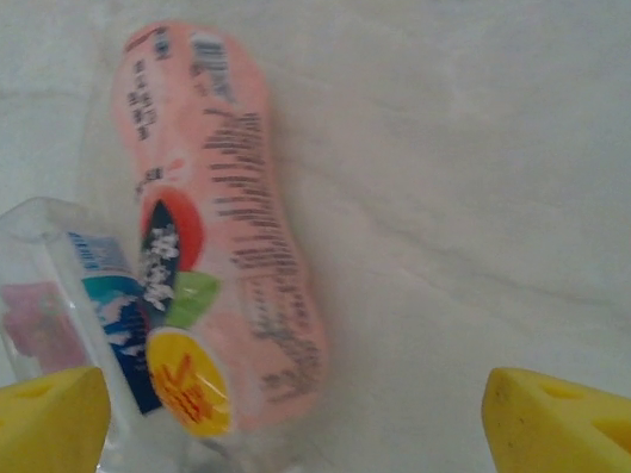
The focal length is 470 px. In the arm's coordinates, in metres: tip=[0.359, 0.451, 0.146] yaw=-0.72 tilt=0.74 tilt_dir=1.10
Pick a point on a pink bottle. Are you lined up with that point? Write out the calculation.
Pink bottle: at (223, 240)
Spot straight below the gripper: (357, 362)
Gap right in the picture ≈ -0.041 m
Gap up in the picture ≈ 0.047 m
Picture right, in the arm's axes = (cos(yaw), sin(yaw)) = (cos(-0.72), sin(-0.72)) = (0.752, -0.659)
Picture up, in the arm's axes = (-sin(yaw), cos(yaw)) = (0.659, 0.752)
Move = gap right * picture right + gap up * picture up = -0.041 * (0.752, -0.659) + 0.047 * (0.659, 0.752) = (0.000, 0.062) m
Goal = tip + move = (0.359, 0.451) + (0.000, 0.062) = (0.359, 0.513) m
Length of the move = sqrt(0.000^2 + 0.062^2) = 0.062 m
Lined up (within 0.02 m)? 0.062 >= 0.02, so no
